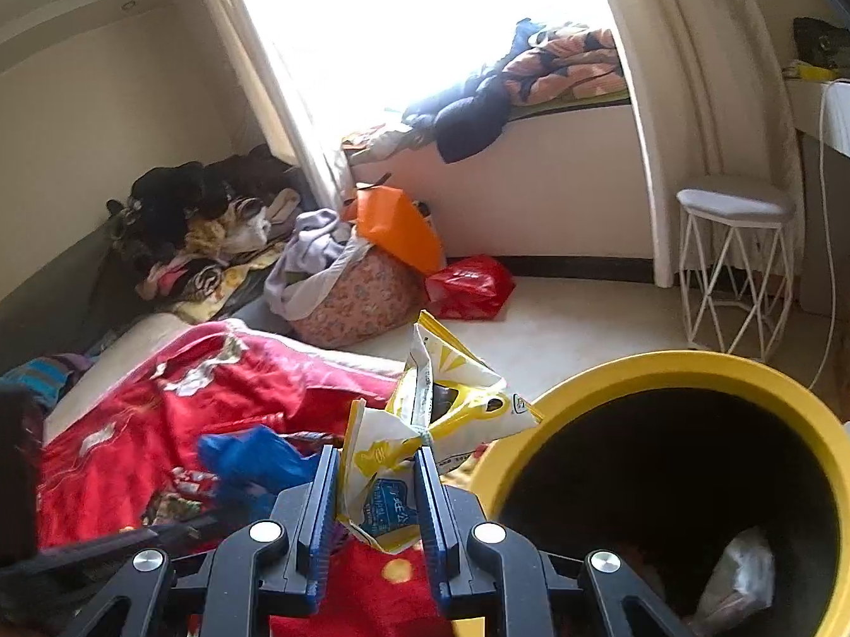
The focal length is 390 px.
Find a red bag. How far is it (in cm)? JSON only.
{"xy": [475, 285], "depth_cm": 143.7}
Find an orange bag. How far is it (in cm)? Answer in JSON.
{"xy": [391, 223], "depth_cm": 145.8}
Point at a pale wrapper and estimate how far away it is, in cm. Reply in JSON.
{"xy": [377, 507], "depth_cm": 11.7}
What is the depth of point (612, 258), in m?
1.221
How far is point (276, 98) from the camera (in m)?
1.540
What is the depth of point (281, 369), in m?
0.458
